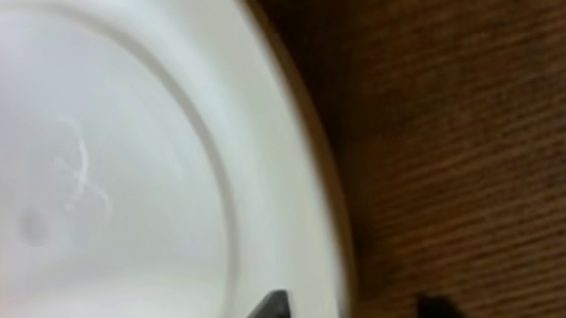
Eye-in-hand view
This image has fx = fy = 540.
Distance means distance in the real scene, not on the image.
- range the spot at (521,243) to the spot at (541,147): 2.1 cm.
- distance camera to the spot at (541,147): 10.4 cm.
- estimated 3D distance, the spot at (385,282) to the spot at (243,79): 5.5 cm.
- the spot at (257,188) camera depth: 12.3 cm.
- the spot at (385,282) z-depth: 12.3 cm.
